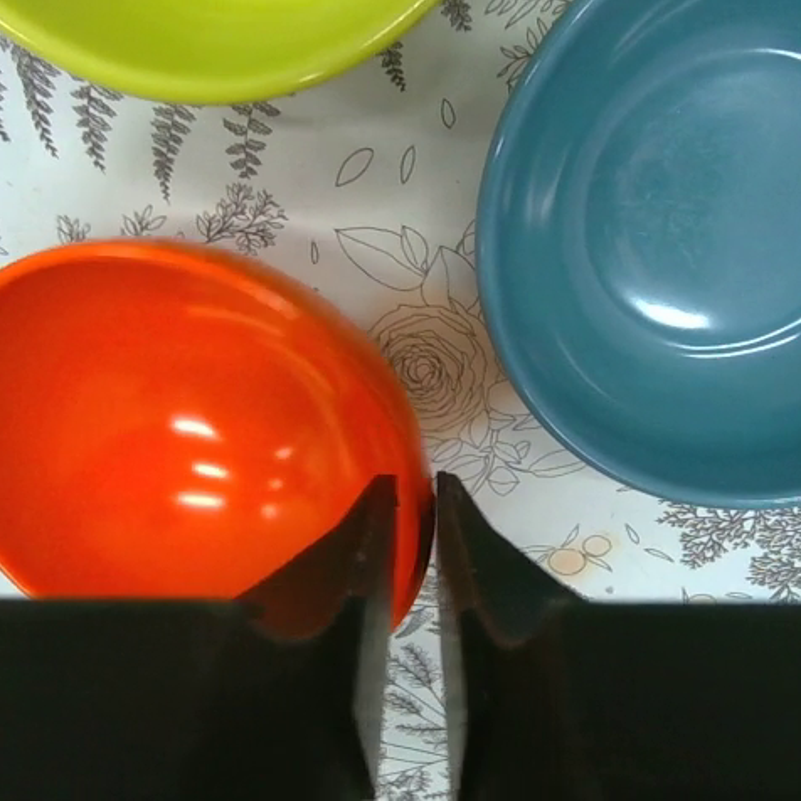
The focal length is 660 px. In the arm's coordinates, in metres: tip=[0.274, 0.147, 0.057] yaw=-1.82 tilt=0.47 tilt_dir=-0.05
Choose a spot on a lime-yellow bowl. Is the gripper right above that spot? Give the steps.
Lime-yellow bowl: at (194, 47)
Going straight down, the gripper lands at: (415, 489)
Error right in the image ≈ -0.037 m
Error up in the image ≈ 0.088 m
Image right, in the arm's axes = (cos(yaw), sin(yaw)) = (cos(-1.82), sin(-1.82)) = (-0.247, -0.969)
Image up, in the arm's axes = (-sin(yaw), cos(yaw)) = (0.969, -0.247)
Move = error right · image right + error up · image up = -0.037 · (-0.247, -0.969) + 0.088 · (0.969, -0.247) = (0.094, 0.014) m
Goal = tip + move = (0.274, 0.147) + (0.094, 0.014) = (0.368, 0.161) m
Distance to move = √(0.094² + 0.014²) = 0.095 m
Lined up (within 0.02 m)? 0.095 ≥ 0.02, so no
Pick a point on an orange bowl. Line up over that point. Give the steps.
Orange bowl: at (157, 414)
Going straight down, the gripper lands at: (415, 489)
Error right in the image ≈ -0.069 m
Error up in the image ≈ 0.006 m
Image right, in the arm's axes = (cos(yaw), sin(yaw)) = (cos(-1.82), sin(-1.82)) = (-0.247, -0.969)
Image up, in the arm's axes = (-sin(yaw), cos(yaw)) = (0.969, -0.247)
Move = error right · image right + error up · image up = -0.069 · (-0.247, -0.969) + 0.006 · (0.969, -0.247) = (0.023, 0.065) m
Goal = tip + move = (0.274, 0.147) + (0.023, 0.065) = (0.297, 0.212) m
Distance to move = √(0.023² + 0.065²) = 0.069 m
Lined up already (within 0.02 m)? 0.069 ≥ 0.02, so no
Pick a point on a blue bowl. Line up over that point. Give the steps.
Blue bowl: at (717, 224)
Going straight down, the gripper lands at: (415, 489)
Error right in the image ≈ 0.068 m
Error up in the image ≈ 0.053 m
Image right, in the arm's axes = (cos(yaw), sin(yaw)) = (cos(-1.82), sin(-1.82)) = (-0.247, -0.969)
Image up, in the arm's axes = (-sin(yaw), cos(yaw)) = (0.969, -0.247)
Move = error right · image right + error up · image up = 0.068 · (-0.247, -0.969) + 0.053 · (0.969, -0.247) = (0.035, -0.079) m
Goal = tip + move = (0.274, 0.147) + (0.035, -0.079) = (0.309, 0.068) m
Distance to move = √(0.035² + (-0.079)²) = 0.086 m
Lined up already (within 0.02 m)? 0.086 ≥ 0.02, so no
